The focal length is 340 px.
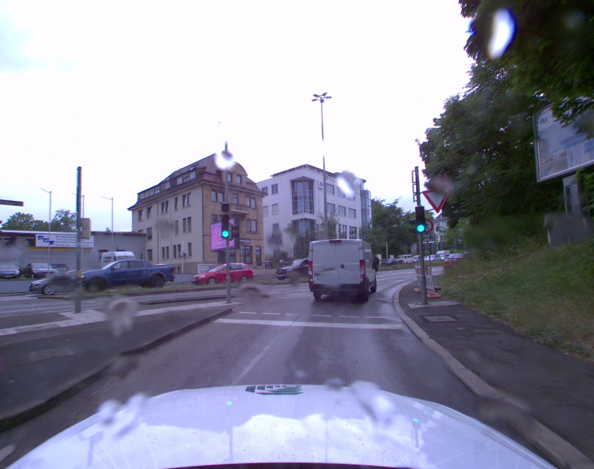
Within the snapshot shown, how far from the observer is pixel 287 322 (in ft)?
26.0

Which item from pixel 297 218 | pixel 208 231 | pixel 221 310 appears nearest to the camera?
pixel 221 310

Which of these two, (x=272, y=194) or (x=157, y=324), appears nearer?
(x=157, y=324)

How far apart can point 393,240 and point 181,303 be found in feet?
212

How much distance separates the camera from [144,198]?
51.7m

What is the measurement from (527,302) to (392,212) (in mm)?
73893

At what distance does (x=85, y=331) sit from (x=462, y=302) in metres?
9.50

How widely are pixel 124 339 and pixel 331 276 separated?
7.54m

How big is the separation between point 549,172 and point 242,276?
17.2 metres

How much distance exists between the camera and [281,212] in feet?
192

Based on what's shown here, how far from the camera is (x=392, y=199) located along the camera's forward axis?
7906 centimetres

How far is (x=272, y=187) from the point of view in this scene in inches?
2381

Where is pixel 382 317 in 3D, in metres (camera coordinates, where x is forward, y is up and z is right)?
(8.77, -2.09, 2.09)

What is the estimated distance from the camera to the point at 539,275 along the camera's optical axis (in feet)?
31.1

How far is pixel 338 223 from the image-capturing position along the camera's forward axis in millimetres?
62232

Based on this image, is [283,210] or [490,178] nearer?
[490,178]

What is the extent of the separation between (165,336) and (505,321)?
6859mm

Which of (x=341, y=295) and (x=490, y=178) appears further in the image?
(x=490, y=178)

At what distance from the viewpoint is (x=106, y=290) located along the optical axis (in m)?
16.6

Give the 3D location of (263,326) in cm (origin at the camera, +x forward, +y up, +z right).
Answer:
(741, -200, -78)

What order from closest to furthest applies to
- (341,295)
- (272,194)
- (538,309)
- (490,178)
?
1. (538,309)
2. (341,295)
3. (490,178)
4. (272,194)

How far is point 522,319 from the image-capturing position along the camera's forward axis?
6.96 metres

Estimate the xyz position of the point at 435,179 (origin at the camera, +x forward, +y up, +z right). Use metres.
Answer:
(22.49, 3.37, 8.44)
